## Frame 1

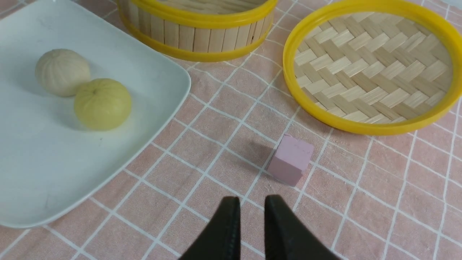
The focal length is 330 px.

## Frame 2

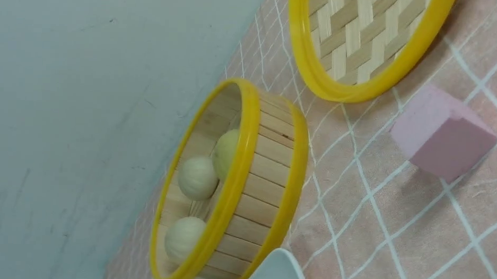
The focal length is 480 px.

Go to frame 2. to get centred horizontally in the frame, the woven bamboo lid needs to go left.
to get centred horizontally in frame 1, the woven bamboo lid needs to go left.
